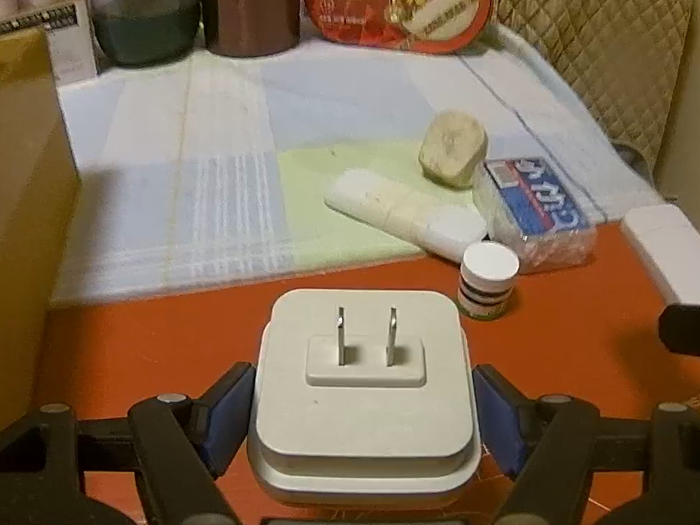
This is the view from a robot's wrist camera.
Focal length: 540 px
If this image were projected onto a thin screen and watched from in front of the screen, would the white square plug adapter seen at (x=362, y=405) appear to the left or right of the small white-capped bottle seen at (x=487, y=283)?
left

Suppose this photo were printed on window glass so it reads correctly from indoors. Seen from outdoors, is the small white-capped bottle seen at (x=487, y=283) to the right or left of the white square plug adapter seen at (x=362, y=405)?
left

Suppose a depth-based mist overlay is applied to the picture. Which of the white square plug adapter seen at (x=362, y=405) or the small white-capped bottle seen at (x=487, y=283) would be hidden less by the mist?
the white square plug adapter

With depth measured from the camera, does `depth(the small white-capped bottle seen at (x=487, y=283)) > depth(the white square plug adapter seen at (x=362, y=405))` hold?
yes

Plotting raw top-origin pixel (x, y) centers on a standard y-up chart, which point sits nearer the chart's top, the white square plug adapter seen at (x=362, y=405) or the small white-capped bottle seen at (x=487, y=283)?
the white square plug adapter

